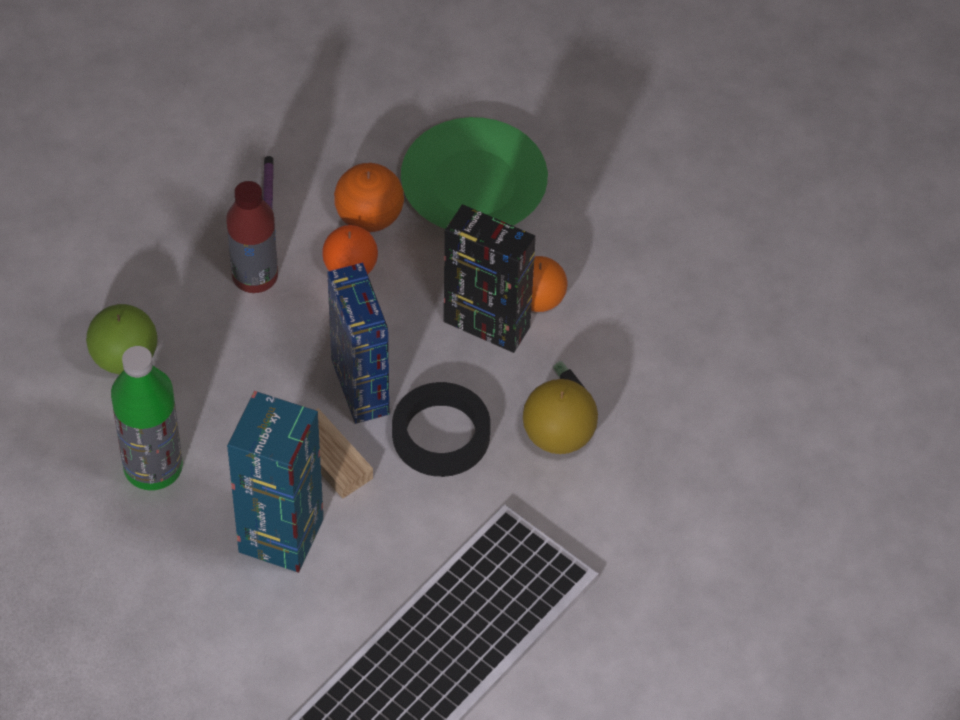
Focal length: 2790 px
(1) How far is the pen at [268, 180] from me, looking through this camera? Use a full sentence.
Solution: From where the picture was taken, the pen at [268, 180] is about 3.22 metres away.
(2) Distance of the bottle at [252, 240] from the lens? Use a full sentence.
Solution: The depth at the bottle at [252, 240] is 3.06 metres.
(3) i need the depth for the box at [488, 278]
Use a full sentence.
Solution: The box at [488, 278] has a depth from the camera of 3.01 metres.
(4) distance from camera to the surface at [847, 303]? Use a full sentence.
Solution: Seen from the camera, the surface at [847, 303] lies at a depth of 3.15 metres.
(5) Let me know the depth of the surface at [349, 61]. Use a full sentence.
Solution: The camera's distance to the surface at [349, 61] comes out to 3.33 metres.
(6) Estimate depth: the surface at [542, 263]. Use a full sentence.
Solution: Along the camera's viewing axis, the surface at [542, 263] is 3.10 metres out.
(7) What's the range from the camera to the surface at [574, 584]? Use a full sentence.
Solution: The distance between the lens and the surface at [574, 584] is 2.92 metres.
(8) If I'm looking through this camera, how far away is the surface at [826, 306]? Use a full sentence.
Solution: From where the picture was taken, the surface at [826, 306] is about 3.15 metres away.
